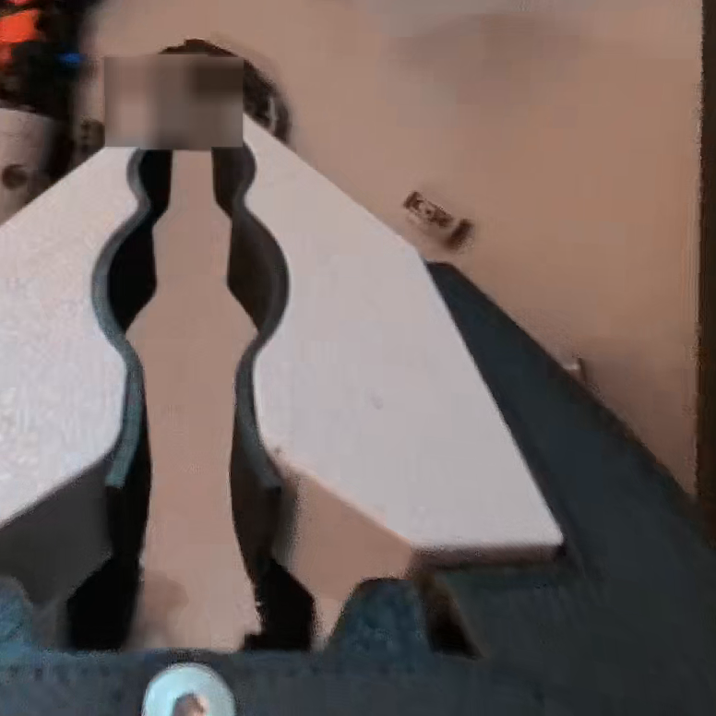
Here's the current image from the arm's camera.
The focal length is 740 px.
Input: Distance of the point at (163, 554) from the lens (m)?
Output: 0.228m
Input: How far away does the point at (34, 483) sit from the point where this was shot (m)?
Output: 0.067m
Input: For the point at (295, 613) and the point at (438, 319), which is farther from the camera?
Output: The point at (295, 613)
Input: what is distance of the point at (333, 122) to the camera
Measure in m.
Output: 0.205m
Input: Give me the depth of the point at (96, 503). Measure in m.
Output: 0.070m
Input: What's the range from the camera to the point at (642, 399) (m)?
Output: 0.177m
